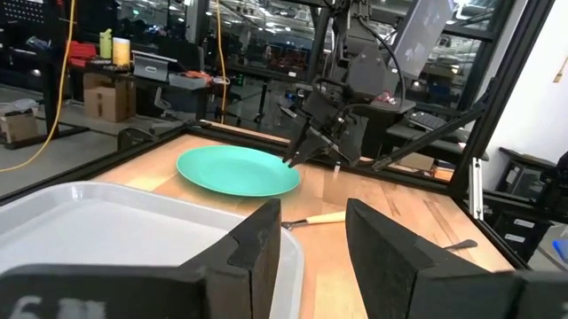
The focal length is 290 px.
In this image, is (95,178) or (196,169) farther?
(196,169)

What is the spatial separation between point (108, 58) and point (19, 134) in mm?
1171

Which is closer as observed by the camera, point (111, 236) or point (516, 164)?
point (111, 236)

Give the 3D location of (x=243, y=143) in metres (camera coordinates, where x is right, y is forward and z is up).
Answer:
(-0.123, 0.822, 0.053)

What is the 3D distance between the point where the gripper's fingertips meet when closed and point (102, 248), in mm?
333

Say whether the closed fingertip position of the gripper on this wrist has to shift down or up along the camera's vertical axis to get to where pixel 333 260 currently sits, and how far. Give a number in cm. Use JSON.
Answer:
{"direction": "down", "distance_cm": 12.0}

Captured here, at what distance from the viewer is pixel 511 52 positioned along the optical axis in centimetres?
60.4

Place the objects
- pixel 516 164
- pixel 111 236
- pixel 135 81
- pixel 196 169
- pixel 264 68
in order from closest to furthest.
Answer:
pixel 111 236, pixel 196 169, pixel 135 81, pixel 516 164, pixel 264 68

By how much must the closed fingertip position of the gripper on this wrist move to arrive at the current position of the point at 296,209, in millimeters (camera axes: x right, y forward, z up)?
(9, 421, -68)

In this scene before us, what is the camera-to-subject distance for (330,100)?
0.48 meters

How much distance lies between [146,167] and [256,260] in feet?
1.89

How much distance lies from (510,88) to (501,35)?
341.9 cm

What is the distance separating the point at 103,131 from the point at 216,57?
1.58 meters

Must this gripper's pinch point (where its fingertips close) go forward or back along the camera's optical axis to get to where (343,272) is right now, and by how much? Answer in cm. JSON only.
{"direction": "forward", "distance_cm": 27.7}

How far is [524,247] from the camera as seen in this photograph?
0.74 meters

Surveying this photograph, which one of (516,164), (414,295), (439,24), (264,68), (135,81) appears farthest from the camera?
(264,68)

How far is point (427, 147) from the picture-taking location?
1098 mm

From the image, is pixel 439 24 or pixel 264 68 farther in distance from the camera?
pixel 264 68

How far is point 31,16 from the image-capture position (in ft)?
6.36

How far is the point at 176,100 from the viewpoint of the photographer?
298.2 centimetres

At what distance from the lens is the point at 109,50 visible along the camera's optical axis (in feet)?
7.23

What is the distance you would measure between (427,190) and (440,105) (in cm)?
343.2

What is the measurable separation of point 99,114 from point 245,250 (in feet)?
13.09

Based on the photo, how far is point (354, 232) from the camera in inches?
3.70

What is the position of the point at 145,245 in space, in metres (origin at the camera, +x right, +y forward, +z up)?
(-0.178, 0.359, -0.104)

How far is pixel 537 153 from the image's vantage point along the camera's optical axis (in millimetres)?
2963

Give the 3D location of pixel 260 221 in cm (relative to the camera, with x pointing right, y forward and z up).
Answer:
(-0.8, 8.3, -1.7)
